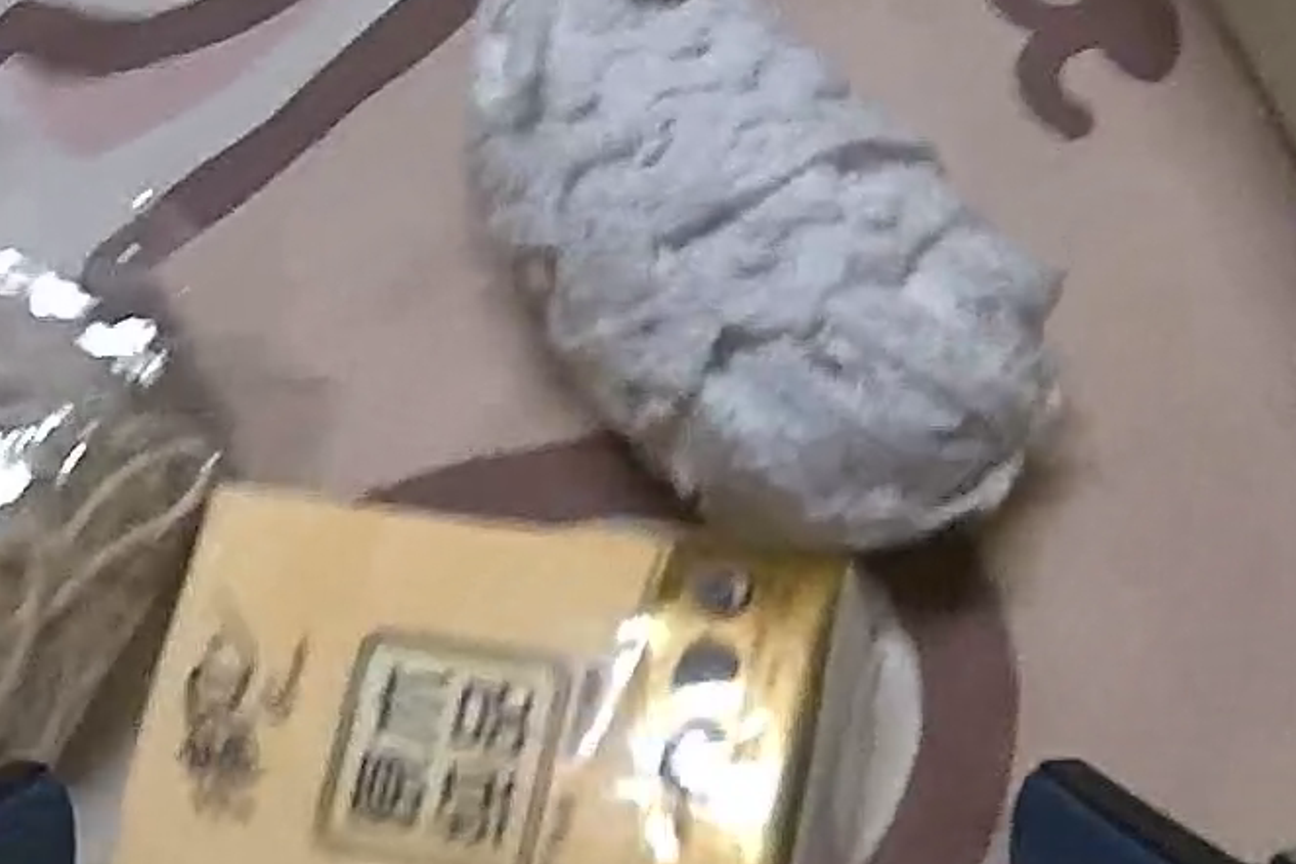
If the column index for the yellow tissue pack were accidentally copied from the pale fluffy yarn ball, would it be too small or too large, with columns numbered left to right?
too large
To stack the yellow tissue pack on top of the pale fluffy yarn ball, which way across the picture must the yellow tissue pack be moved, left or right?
right
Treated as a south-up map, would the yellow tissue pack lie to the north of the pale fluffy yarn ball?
yes
